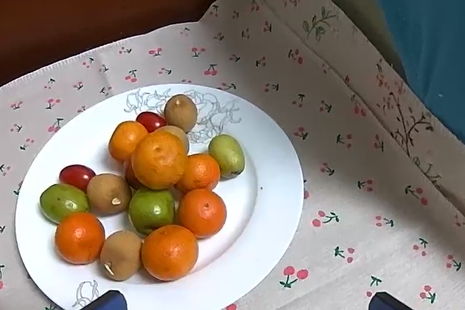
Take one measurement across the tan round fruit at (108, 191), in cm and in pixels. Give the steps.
True span ≈ 2.7 cm
Endpoints: (108, 173), (108, 214)
Apparent span = 214 − 173 = 41 px
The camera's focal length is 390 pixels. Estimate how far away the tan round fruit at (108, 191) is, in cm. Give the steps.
Distance from the camera = focal length × true span / apparent span = 390 × 2.7 / 41 = 25.7 cm
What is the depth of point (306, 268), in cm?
22.9
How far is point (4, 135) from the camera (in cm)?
30.6
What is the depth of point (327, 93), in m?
0.295
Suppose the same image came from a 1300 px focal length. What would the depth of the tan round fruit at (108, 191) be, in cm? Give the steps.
Distance from the camera = focal length × true span / apparent span = 1300 × 2.7 / 41 = 85.6 cm
